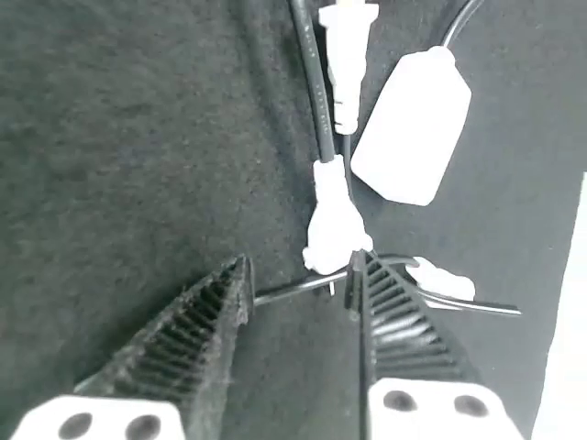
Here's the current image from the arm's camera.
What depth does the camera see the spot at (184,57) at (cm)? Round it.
approx. 11 centimeters
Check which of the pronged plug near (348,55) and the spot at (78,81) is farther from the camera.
the pronged plug near (348,55)
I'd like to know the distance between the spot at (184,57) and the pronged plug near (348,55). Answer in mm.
approx. 53 millimeters
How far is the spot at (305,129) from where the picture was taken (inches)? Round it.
approx. 6 inches
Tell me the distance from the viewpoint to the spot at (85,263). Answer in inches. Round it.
approx. 4 inches
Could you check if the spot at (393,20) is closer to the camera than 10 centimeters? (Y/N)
N
